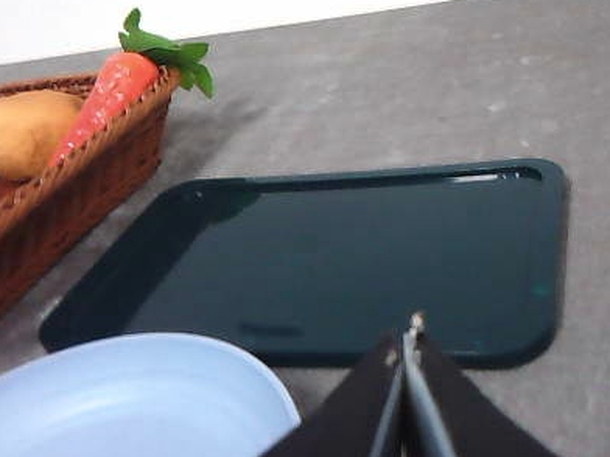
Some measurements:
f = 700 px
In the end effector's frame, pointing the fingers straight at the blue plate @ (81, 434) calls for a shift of 14.1 cm to the left and 13.0 cm down.
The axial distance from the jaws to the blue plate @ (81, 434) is 13.9 cm.
